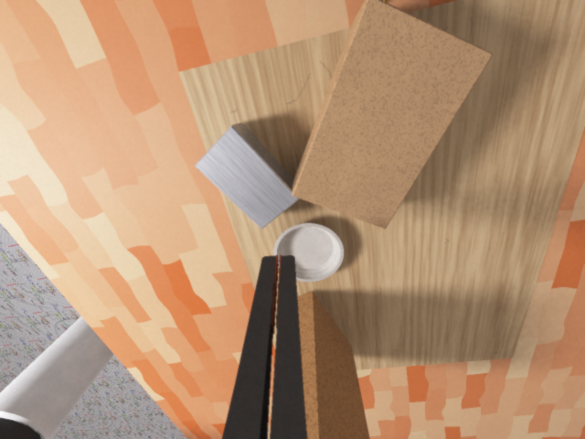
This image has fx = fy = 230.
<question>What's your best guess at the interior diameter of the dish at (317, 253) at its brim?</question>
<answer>1.9 inches</answer>
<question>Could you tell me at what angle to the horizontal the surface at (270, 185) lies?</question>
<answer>0°</answer>
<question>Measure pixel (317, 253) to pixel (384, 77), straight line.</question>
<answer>4.9 inches</answer>
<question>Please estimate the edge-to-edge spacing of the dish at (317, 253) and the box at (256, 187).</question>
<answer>0.6 inches</answer>
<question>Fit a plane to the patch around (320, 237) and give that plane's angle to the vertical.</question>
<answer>89°</answer>
